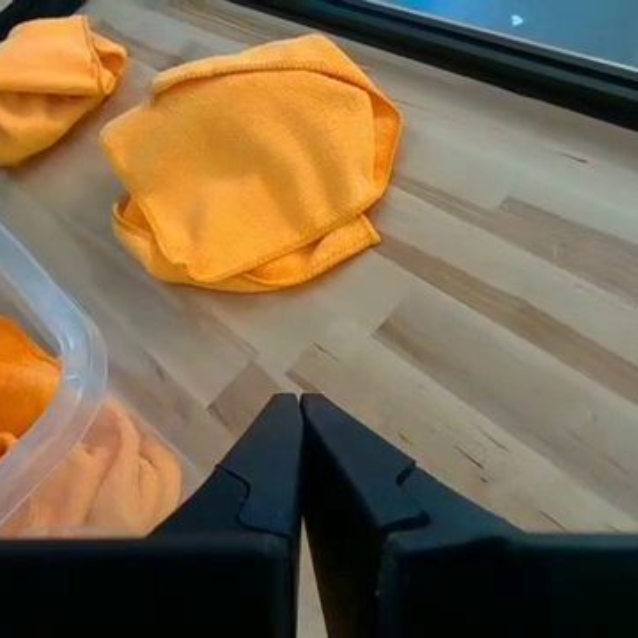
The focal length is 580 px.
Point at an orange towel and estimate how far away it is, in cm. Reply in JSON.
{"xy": [252, 151], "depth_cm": 36.3}
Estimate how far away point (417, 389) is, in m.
0.29
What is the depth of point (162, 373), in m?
0.35
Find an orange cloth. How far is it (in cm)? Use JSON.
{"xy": [45, 77], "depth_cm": 47.0}
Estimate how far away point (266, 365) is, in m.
0.33
